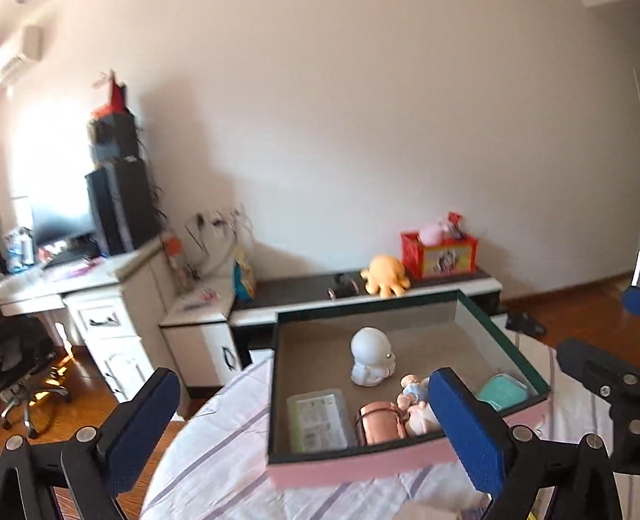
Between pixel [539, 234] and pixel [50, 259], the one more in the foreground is pixel [50, 259].
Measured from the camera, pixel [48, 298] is 0.80 m away.
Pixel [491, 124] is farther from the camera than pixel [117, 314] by 0.45 m.
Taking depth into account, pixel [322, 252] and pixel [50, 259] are 1.51 m apart.
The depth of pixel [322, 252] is 1.44 m.
